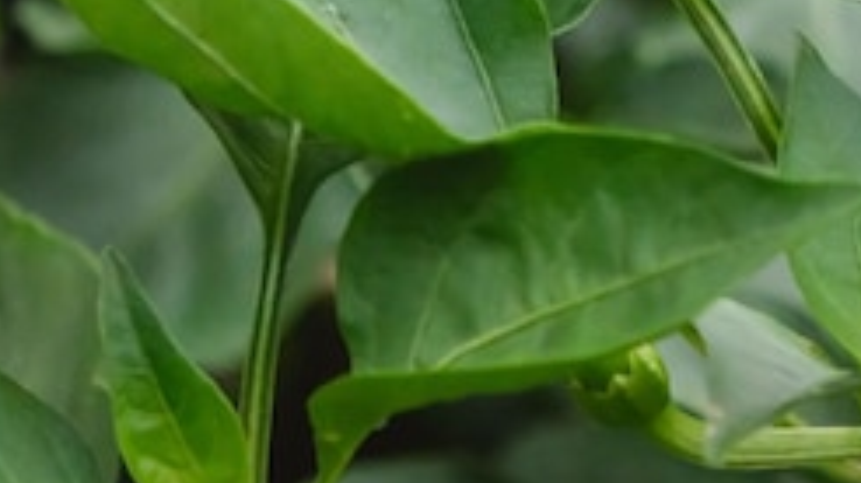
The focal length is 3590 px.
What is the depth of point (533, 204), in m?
0.41
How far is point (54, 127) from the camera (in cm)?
61.8
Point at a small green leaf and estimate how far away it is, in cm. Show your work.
Location: (544, 264)
Edges: (341, 327), (859, 194)
Size in the image = sqrt((859 - 341)^2 + (327 - 194)^2) = 535 px
Real size ≈ 6.0 cm
Distance from the camera = focal length * real size / size in the image = 3590 * 6.0 / 535 = 40.3 cm
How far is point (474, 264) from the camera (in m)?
0.41
